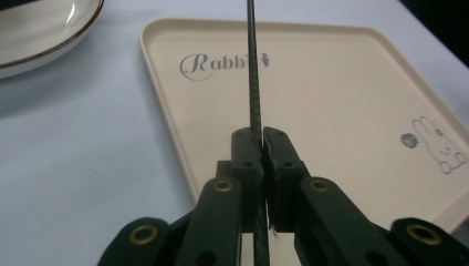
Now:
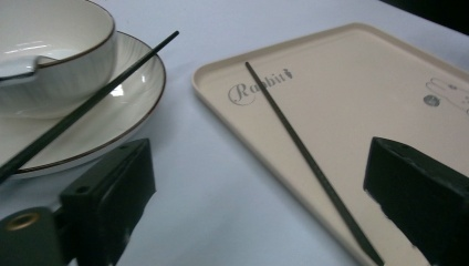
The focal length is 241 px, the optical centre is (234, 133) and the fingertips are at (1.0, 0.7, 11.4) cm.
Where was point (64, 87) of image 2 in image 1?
out of view
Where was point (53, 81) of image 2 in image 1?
out of view
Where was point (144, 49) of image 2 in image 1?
out of view
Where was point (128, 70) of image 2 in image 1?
out of view
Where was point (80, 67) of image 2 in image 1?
out of view
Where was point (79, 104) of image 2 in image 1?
out of view
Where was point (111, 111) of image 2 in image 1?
[19, 34]
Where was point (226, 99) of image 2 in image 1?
[175, 66]
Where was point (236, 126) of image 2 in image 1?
[166, 102]
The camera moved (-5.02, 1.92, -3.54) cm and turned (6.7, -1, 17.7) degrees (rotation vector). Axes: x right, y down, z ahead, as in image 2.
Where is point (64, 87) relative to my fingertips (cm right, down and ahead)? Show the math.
Match in image 1: out of view, so can't triangulate
Depth by eye ≈ 15.1 cm
Right of the camera = (x - centre x) × depth / focal length = (64 - 234) × 15.1 / 241 = -10.7 cm
Down from the camera = (y - centre y) × depth / focal length = (87 - 133) × 15.1 / 241 = -2.9 cm
From the fingertips = (right, down, depth) - fingertips = (-10.7, -2.9, 15.1) - (1.0, 0.7, 11.4) = (-11.7, -3.6, 3.7) cm
Would the fingertips close on that exact spot? no
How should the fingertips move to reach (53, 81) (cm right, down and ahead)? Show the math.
Match in image 1: out of view, so can't triangulate
Depth by eye ≈ 14.3 cm
Right of the camera ≈ -10.9 cm
Down from the camera ≈ -3.1 cm
From the fingertips = (right, down, depth) - fingertips = (-10.9, -3.1, 14.3) - (1.0, 0.7, 11.4) = (-11.9, -3.8, 2.9) cm
Would the fingertips close on that exact spot? no
